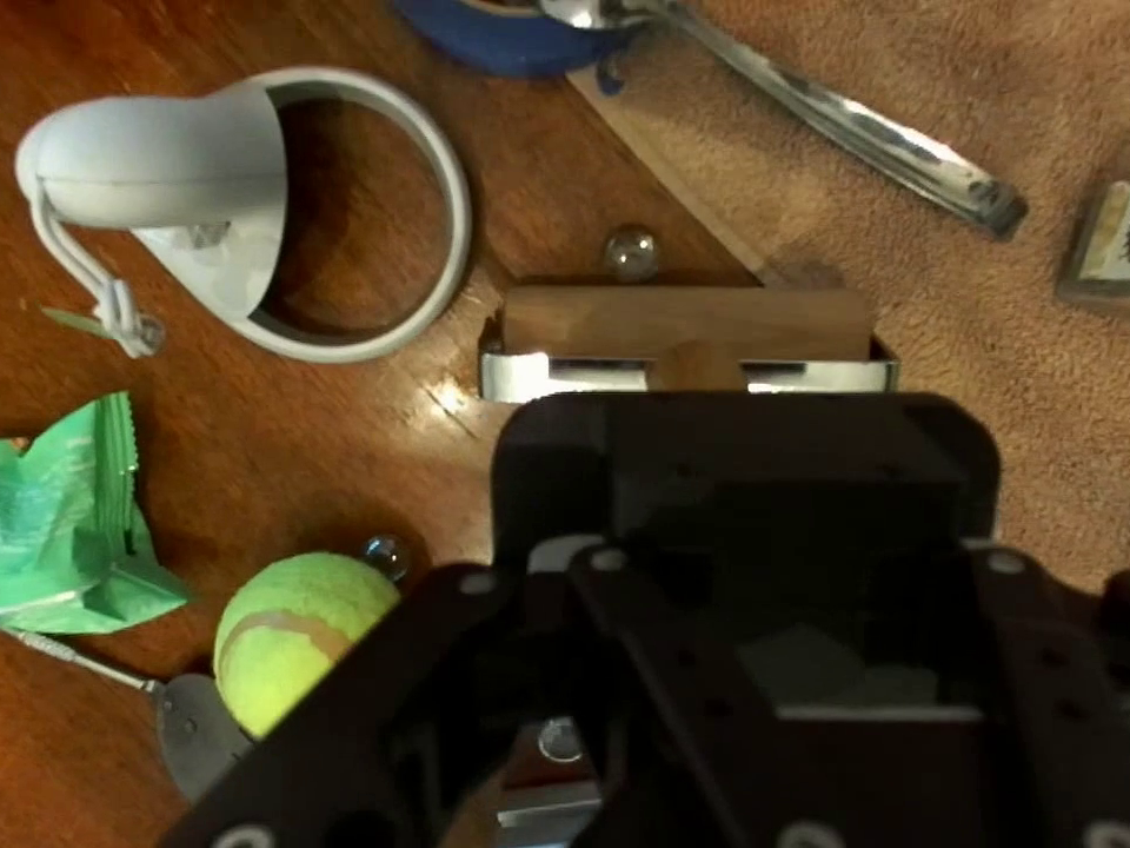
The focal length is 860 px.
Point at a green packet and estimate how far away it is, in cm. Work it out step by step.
Pixel: (53, 518)
Endpoints: (36, 437), (89, 634)
Size in pixels = √((89 − 36)² + (634 − 437)²) = 204 px
True size ≈ 6.7 cm
Depth = focal length × true size / size in pixels = 860 × 6.7 / 204 = 28.2 cm
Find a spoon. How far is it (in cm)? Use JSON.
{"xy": [855, 131], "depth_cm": 28.7}
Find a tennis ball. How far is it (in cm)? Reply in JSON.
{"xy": [300, 636], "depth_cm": 26.2}
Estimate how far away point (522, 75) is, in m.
0.288
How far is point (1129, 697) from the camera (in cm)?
11.6
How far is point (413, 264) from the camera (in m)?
0.299
